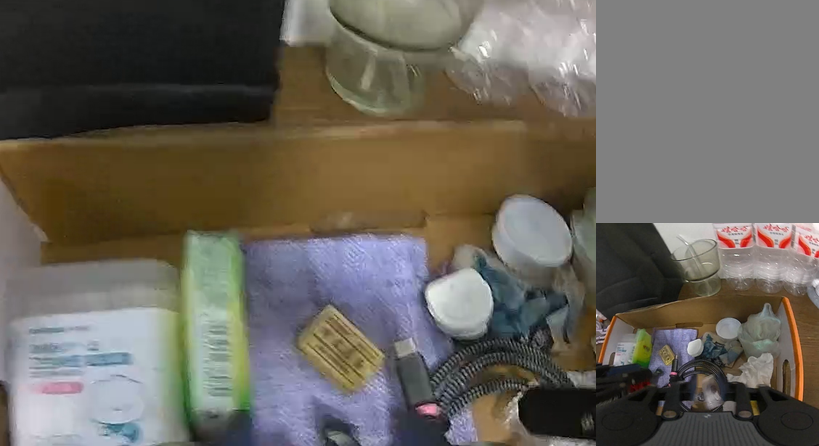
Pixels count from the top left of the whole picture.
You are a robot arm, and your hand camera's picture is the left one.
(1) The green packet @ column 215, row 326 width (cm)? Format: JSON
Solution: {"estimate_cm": 2.2}
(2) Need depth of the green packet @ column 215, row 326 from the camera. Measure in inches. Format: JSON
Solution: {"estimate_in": 6.8}
